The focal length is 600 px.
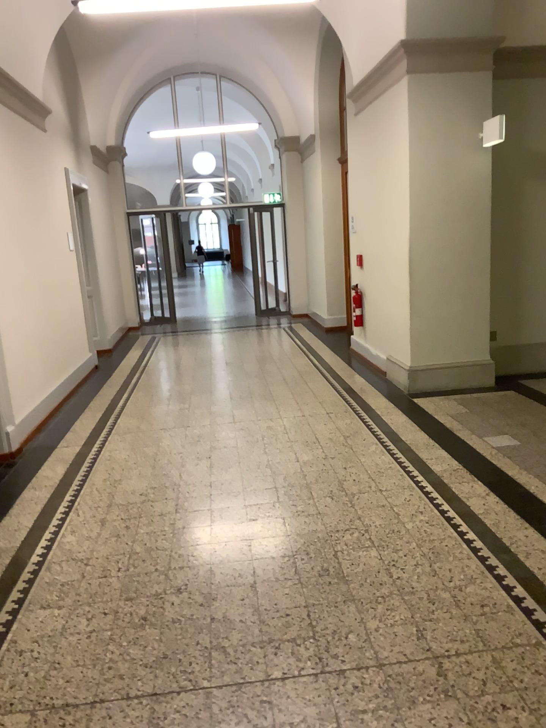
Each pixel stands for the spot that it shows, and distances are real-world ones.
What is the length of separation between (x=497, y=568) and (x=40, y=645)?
6.36ft

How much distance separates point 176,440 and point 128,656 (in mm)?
2452

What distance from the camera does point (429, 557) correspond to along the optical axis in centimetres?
280

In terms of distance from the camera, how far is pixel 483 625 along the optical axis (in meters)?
2.31

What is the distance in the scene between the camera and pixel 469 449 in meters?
4.11

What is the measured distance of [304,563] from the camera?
282cm

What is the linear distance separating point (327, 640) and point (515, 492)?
5.44 feet

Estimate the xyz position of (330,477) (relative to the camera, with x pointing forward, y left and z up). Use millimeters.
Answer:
(3791, -351, -730)

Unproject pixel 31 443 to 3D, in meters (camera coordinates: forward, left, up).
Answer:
(4.95, 2.00, -0.67)

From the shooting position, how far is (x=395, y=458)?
4047mm

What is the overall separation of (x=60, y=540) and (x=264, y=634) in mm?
1399

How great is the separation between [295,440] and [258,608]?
2.04 m

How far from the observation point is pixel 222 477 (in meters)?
3.90

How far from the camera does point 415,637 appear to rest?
227 centimetres

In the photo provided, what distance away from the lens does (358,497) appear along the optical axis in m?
3.48

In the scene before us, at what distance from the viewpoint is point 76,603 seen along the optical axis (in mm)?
2621

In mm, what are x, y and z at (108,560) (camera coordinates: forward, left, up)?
(2955, 815, -973)
